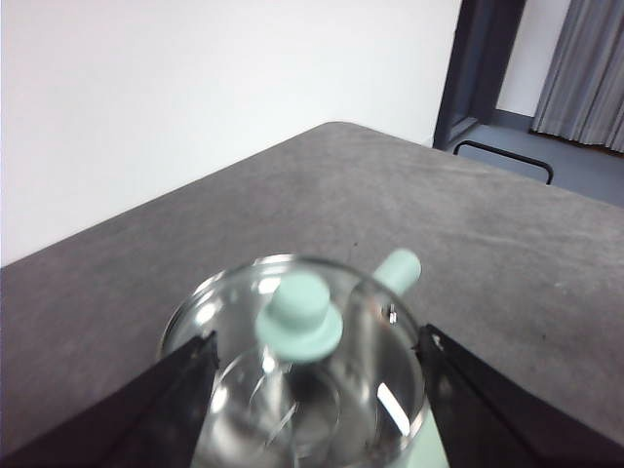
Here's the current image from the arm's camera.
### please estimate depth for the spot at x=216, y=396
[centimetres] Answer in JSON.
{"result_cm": 26.9}

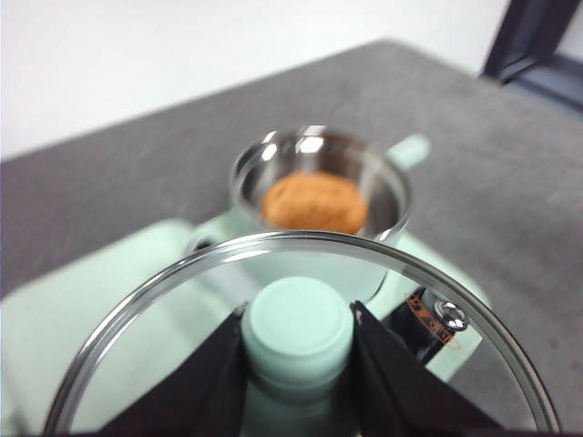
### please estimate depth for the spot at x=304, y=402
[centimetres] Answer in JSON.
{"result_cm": 10.6}

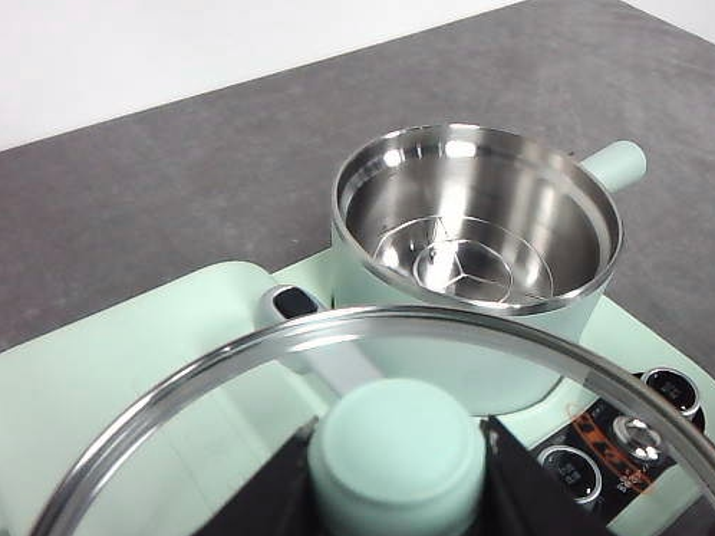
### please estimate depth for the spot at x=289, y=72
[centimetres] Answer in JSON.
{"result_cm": 73.2}

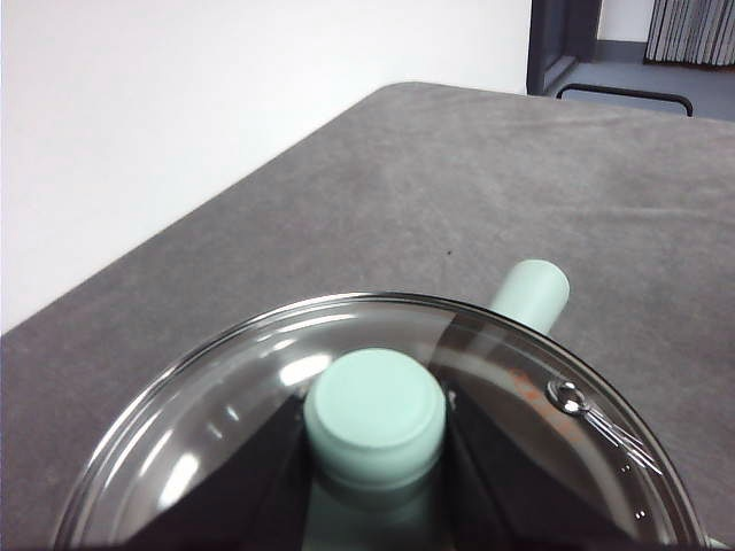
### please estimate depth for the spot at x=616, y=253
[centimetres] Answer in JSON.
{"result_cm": 45.4}

